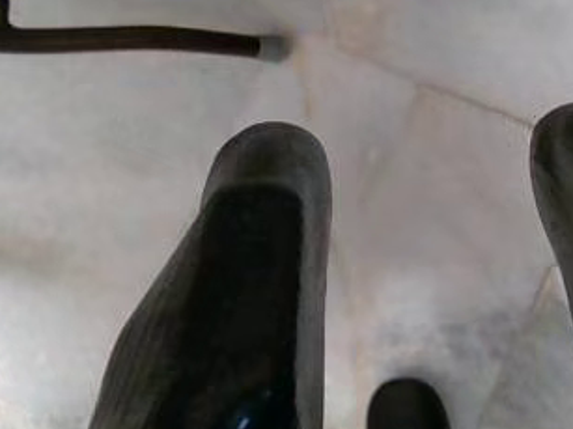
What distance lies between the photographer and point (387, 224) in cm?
68.2

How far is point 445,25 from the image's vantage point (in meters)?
0.694

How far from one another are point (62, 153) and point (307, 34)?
0.267m

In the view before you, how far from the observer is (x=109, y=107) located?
757 mm

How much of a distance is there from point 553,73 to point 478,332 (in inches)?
9.64

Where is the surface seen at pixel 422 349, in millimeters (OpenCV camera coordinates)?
(121, 119, 662)

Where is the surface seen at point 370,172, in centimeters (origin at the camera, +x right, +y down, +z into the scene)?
(7.9, -3.8, 69.1)

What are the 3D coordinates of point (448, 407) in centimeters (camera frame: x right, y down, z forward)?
(14.2, 16.7, 65.2)

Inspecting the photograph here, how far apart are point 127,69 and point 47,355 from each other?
0.283m

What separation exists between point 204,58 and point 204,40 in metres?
0.075

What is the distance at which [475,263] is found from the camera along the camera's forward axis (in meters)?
0.660

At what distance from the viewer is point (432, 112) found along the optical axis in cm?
68.5

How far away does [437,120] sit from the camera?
684mm

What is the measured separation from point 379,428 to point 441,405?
0.195 feet

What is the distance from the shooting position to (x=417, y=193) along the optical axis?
67.9cm

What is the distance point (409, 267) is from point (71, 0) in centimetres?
44.0

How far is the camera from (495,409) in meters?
0.642

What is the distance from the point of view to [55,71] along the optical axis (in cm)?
77.8
